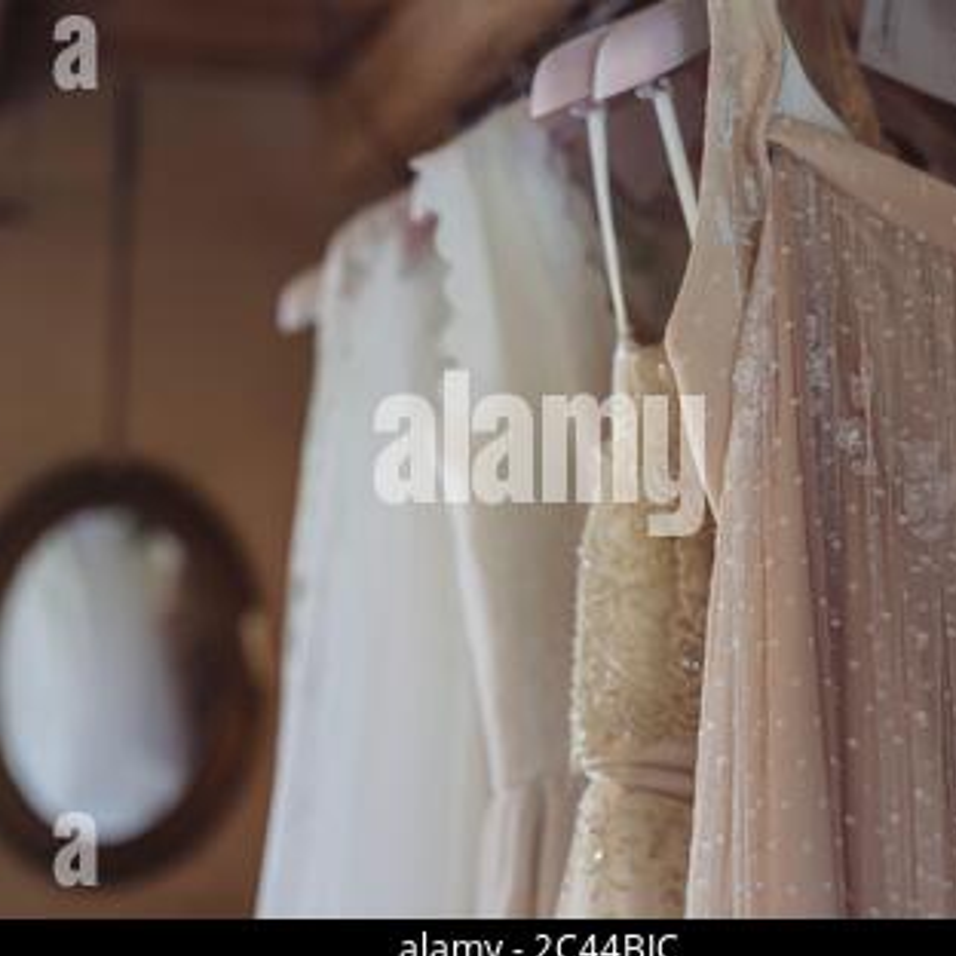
Q1. Guess how far the oval mirror at (105, 663) is from the lens. Answer in a sentence.
A1. The distance between the lens and the oval mirror at (105, 663) is 3.00 m.

Q2. Which is at less depth: the surface at (776, 353) or the surface at (209, 402)? Answer in a sentence.
A2. Comparing the surface at (776, 353) and the surface at (209, 402), the smaller distance from the camera belongs to the surface at (776, 353).

Q3. How long would a straight line from the oval mirror at (105, 663) to the surface at (776, 353) be? Answer in a sentence.
A3. Going straight from the oval mirror at (105, 663) to the surface at (776, 353) covers 1.24 m.

Q4. What's the distance to the surface at (206, 822) from the camera position? Answer in a sentence.
A4. The z-distance from the camera to the surface at (206, 822) is 3.04 m.

Q5. Determine the distance from the surface at (770, 209) to the surface at (206, 822). Answer in a sentence.
A5. The segment joining the surface at (770, 209) and the surface at (206, 822) has a length of 1.28 m.

